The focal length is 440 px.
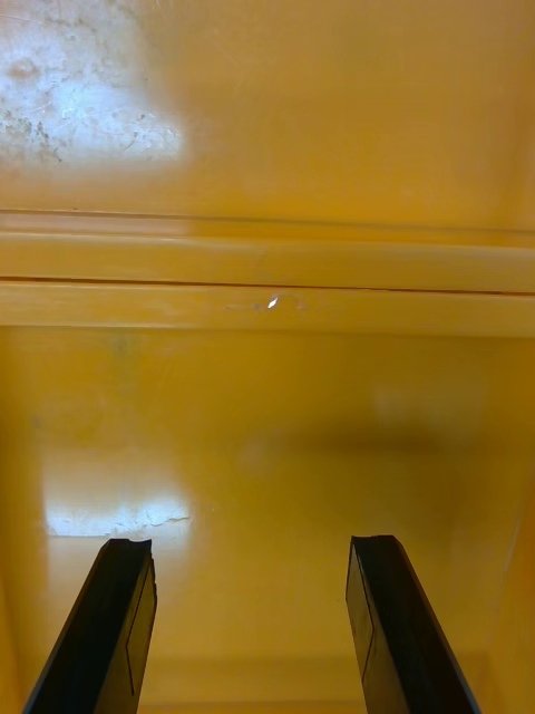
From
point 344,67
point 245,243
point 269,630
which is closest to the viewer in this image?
point 245,243

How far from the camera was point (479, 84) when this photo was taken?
0.187 m

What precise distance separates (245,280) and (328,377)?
0.096 m

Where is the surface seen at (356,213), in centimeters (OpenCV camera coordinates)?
(4.6, -6.1, 20.1)

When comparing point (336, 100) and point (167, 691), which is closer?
point (336, 100)

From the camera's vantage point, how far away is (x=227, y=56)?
0.181 m

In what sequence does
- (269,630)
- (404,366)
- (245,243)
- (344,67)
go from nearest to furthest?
(245,243)
(344,67)
(404,366)
(269,630)

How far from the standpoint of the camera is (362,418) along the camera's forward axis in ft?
0.754

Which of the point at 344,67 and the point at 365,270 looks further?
the point at 344,67

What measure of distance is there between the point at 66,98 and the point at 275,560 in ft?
0.844

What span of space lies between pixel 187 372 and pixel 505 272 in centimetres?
14.4

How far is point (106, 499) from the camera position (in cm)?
23.9

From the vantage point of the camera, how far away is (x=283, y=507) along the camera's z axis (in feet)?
0.800

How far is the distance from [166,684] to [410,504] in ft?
0.645

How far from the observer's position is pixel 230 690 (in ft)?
0.926

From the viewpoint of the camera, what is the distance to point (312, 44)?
0.593 feet

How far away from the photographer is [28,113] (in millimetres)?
185

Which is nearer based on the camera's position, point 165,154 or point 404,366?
point 165,154

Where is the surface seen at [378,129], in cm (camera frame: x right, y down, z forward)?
(5.3, -9.5, 19.1)

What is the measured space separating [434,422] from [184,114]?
7.59 inches

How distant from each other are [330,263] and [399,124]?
0.306ft

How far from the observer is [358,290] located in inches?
5.76

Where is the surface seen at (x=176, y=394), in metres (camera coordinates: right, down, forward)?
(-0.041, 0.024, 0.223)
